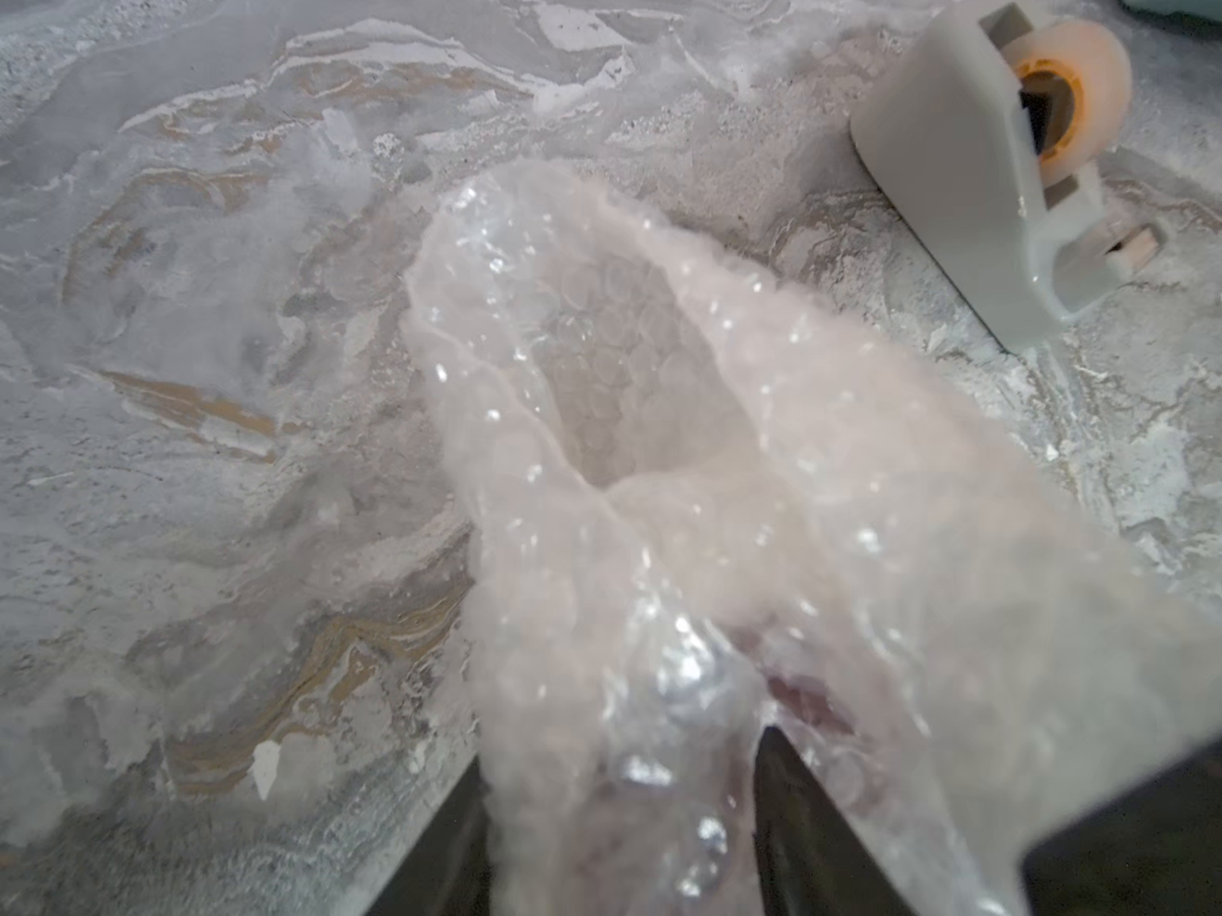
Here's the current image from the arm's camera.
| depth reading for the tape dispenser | 19.2 cm |
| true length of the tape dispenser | 10.7 cm |
